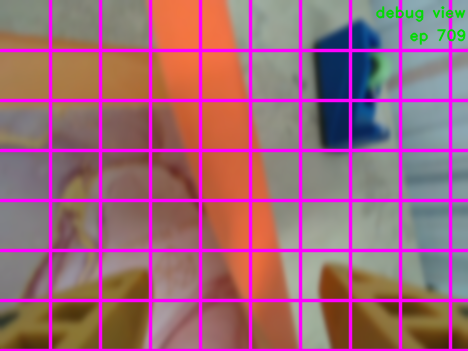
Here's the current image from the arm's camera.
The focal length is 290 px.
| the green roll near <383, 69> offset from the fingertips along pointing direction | 299 millimeters |
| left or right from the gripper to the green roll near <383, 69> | Right |
